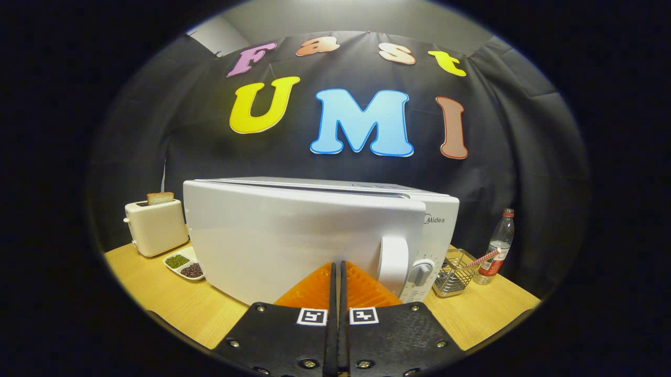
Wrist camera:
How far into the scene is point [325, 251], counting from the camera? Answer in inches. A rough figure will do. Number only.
5
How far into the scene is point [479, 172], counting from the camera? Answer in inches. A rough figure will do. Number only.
20
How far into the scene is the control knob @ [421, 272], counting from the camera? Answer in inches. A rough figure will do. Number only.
7
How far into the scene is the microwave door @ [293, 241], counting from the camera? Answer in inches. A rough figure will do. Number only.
5
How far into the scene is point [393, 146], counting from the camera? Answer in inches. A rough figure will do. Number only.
20
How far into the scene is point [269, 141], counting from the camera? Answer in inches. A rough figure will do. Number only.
21
